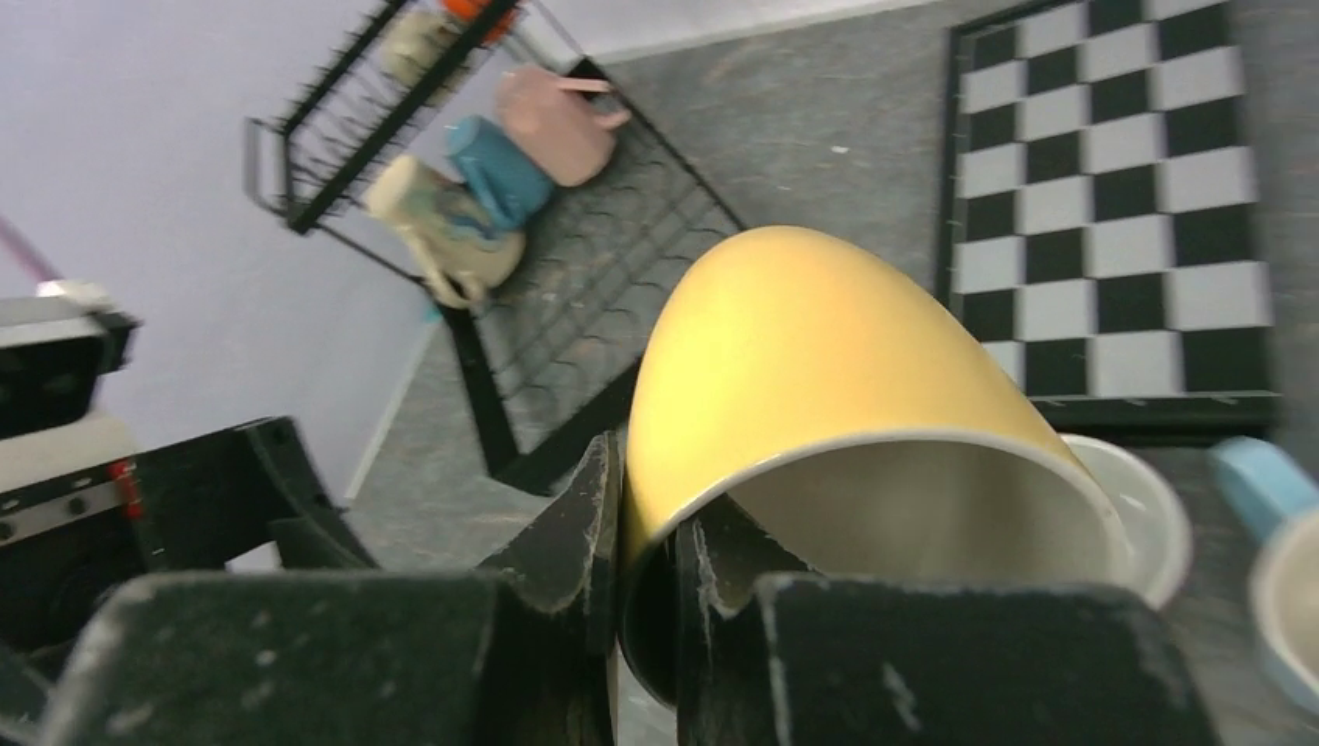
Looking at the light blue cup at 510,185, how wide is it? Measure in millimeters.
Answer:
71
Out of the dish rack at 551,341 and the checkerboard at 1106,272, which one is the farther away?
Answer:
dish rack
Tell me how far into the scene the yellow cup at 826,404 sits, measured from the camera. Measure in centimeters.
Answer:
9.2
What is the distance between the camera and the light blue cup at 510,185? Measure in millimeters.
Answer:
714
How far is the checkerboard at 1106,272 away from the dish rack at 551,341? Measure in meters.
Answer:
0.474
